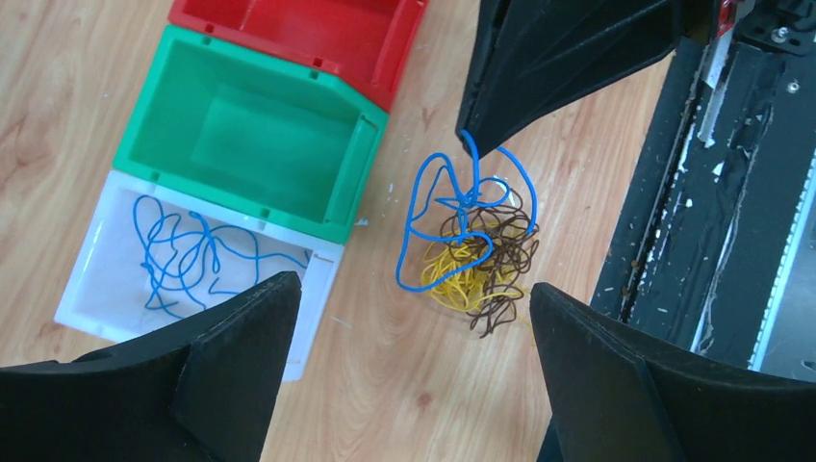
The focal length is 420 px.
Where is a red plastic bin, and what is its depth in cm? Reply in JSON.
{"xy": [346, 38], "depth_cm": 39.8}
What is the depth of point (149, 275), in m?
0.373
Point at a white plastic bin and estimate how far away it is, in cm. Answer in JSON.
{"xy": [109, 307], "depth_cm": 33.0}
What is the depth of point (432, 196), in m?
0.391
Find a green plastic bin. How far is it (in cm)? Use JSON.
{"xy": [253, 134], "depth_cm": 39.2}
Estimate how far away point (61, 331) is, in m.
0.381
